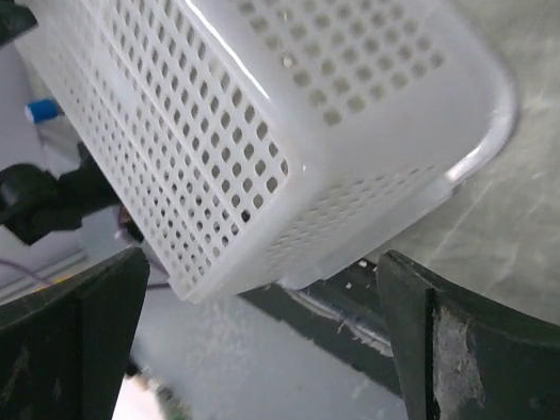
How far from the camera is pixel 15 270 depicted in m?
0.792

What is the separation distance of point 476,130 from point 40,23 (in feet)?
0.982

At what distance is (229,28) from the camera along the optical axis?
163 millimetres

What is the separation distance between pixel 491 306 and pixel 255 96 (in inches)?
4.41

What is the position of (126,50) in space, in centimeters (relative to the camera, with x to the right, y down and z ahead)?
(-8.6, -8.9, 23.1)

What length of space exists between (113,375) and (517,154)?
202 mm

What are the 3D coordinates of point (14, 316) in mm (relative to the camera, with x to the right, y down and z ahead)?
(-52, 21, 81)

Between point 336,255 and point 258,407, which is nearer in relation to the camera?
point 336,255

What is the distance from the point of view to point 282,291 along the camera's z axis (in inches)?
15.53

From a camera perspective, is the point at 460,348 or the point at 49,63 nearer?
the point at 460,348

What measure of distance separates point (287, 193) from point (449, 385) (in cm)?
10.3

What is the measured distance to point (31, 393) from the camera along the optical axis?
7.6 centimetres

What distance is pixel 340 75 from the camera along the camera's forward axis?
17.1 cm

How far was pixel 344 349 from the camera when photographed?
14.34 inches

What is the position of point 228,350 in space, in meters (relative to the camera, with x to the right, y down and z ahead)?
(-0.066, 0.179, 0.540)

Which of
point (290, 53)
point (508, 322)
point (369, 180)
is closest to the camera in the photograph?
point (508, 322)

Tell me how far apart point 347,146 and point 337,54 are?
0.132 feet

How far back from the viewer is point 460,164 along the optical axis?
226 mm

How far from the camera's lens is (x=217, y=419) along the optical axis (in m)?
0.694

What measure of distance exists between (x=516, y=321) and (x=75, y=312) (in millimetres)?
92

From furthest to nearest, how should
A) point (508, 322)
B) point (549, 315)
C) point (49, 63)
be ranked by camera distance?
1. point (49, 63)
2. point (549, 315)
3. point (508, 322)

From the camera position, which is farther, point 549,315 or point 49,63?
point 49,63

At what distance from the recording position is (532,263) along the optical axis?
0.733 ft
